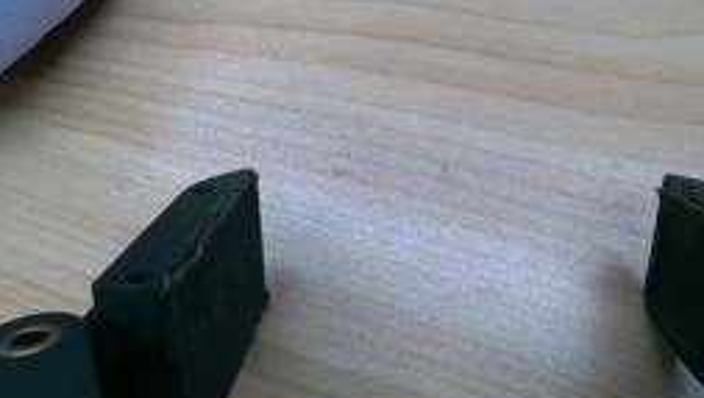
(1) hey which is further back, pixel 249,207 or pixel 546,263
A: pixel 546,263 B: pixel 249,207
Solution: A
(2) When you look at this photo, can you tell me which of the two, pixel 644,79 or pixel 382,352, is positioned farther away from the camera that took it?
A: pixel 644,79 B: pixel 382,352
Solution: A
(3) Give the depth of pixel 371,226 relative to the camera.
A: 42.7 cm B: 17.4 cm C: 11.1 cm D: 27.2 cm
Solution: C
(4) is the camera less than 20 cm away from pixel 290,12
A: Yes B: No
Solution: A
